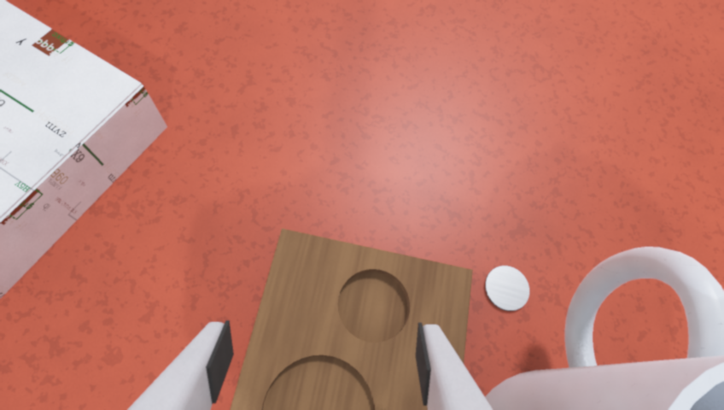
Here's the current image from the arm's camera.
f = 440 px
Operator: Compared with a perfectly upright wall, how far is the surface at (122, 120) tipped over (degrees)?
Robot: about 0 degrees
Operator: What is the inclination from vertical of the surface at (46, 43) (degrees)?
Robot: about 90 degrees
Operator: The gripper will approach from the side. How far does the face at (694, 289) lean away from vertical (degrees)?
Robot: about 33 degrees
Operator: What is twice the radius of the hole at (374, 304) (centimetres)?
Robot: about 3.1 centimetres
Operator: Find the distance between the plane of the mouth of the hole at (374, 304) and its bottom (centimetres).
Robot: about 0.6 centimetres
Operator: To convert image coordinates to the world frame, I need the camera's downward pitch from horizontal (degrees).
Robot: about 67 degrees
